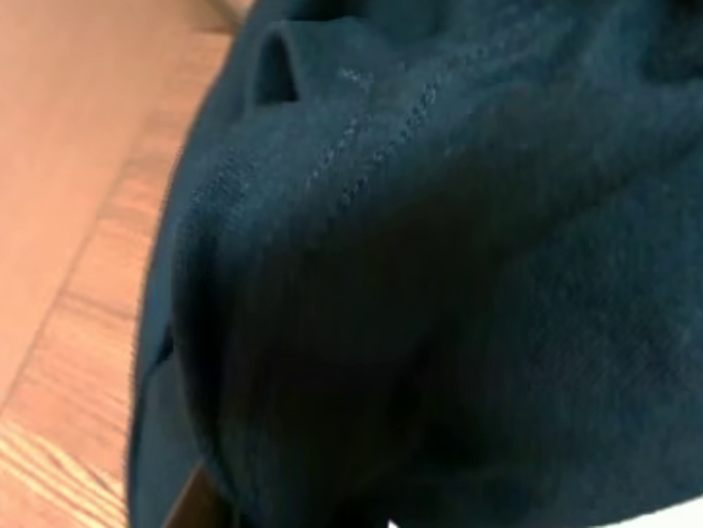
Q1. distance camera the spot at pixel (51, 132)
(in centimetres) Round it. Digits only.
A1. 52

Q2. Estimate the distance between the camera and the spot at pixel (35, 14). (in centimetres) Round it. Digits only.
A2. 49

Q3. For this image, determine the depth of the spot at pixel (103, 197). (in centimetres) Round it. Digits only.
A3. 57

Q4. What's the z-distance of the spot at pixel (81, 280) from the camera (centimetres)? Round it. Digits only.
A4. 52

Q5. Compute the depth of the spot at pixel (39, 507) in camera coordinates. (in centimetres) Round it. Digits only.
A5. 46

Q6. depth of the spot at pixel (91, 99)
(in centimetres) Round it. Digits only.
A6. 55

Q7. How much distance separates the camera from the spot at pixel (41, 6) (centimetres)? Round it. Digits only.
A7. 49

